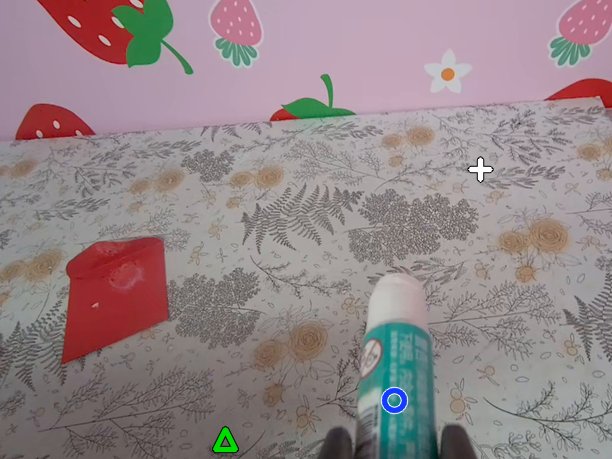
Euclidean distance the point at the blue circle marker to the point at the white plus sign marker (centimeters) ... 45.6
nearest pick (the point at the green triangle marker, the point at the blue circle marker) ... point at the blue circle marker
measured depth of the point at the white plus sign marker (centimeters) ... 48.5
